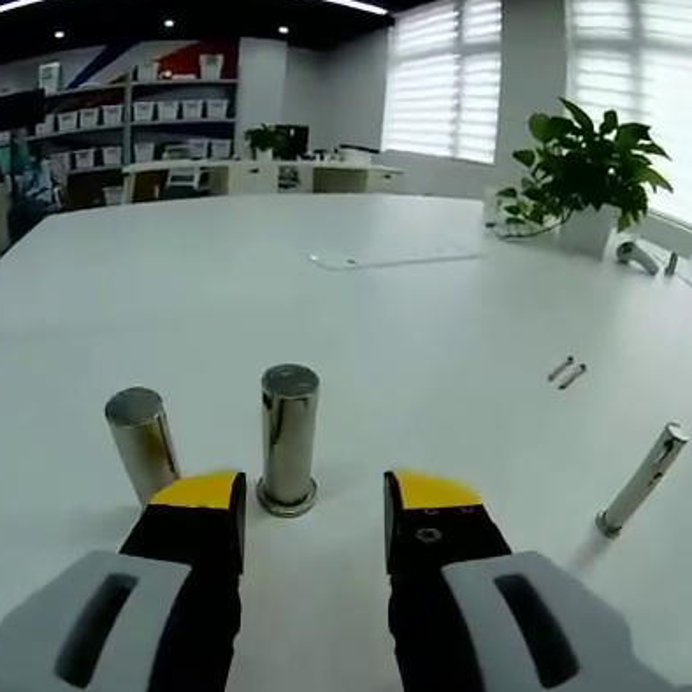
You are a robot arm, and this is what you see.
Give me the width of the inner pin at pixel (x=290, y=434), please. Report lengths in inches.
0.7 inches
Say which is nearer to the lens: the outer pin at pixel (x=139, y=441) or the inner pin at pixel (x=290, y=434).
The outer pin
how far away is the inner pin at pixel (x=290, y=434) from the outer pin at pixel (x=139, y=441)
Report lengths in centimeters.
5.1 centimeters
